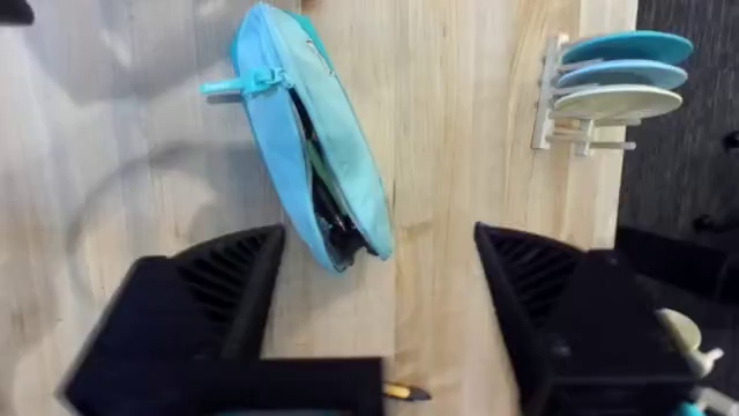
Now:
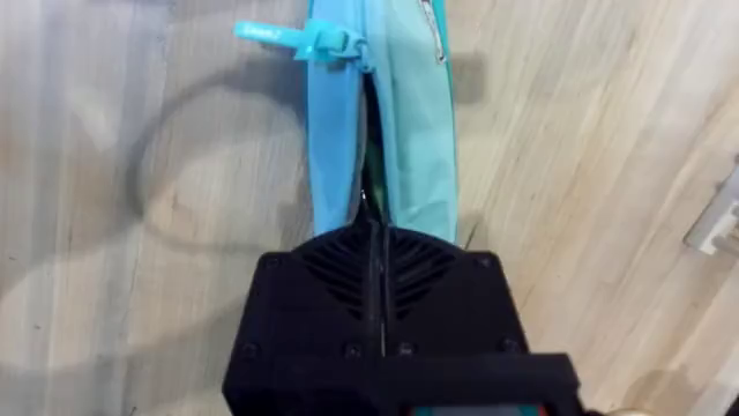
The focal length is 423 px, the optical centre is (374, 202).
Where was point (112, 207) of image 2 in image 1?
[131, 252]
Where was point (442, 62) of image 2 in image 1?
[332, 75]
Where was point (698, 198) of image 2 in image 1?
[527, 116]
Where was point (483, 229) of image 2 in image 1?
[400, 181]
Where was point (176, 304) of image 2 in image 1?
hidden
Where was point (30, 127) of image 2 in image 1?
[53, 210]
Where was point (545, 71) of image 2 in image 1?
[399, 64]
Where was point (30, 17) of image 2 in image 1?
[37, 131]
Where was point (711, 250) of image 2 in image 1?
[547, 145]
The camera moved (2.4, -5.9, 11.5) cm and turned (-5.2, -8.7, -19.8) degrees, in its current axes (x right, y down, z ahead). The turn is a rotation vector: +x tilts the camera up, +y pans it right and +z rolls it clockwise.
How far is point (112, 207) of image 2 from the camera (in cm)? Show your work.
Same point in image 1: (131, 252)
Lens distortion: small
Without the rotation = (131, 252) rotated by (5.2, 8.7, 19.8) degrees = (213, 143)
Parallax in x = 213 - 112 = 101 px
Pixels from centre = 213 - 374 = -161 px
Depth = (focal length * move right - pixels from centre * move ahead) / parallax = (423 * 2.4 - (-161) * 11.5) / 101 = (1015.2 - (-1851.5)) / 101 = 2866.7 / 101 = 28.4 cm
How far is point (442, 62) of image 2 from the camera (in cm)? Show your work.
Same point in image 1: (332, 75)
Lens distortion: small
Without the rotation = (332, 75) rotated by (5.2, 8.7, 19.8) degrees = (449, 36)
Parallax in y = 36 - 62 = -26 px
Pixels from centre = 36 - 202 = -166 px
Depth = (focal length * move down - pixels from centre * move ahead) / parallax = (423 * (-5.9) - (-166) * 11.5) / (-26) = (-2495.7 - (-1909)) / (-26) = -586.7 / (-26) = 22.6 cm
